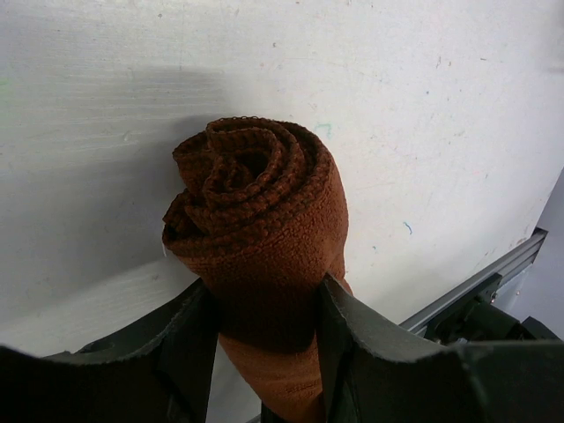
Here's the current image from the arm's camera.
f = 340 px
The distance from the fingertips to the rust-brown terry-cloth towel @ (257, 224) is 5.1 centimetres.
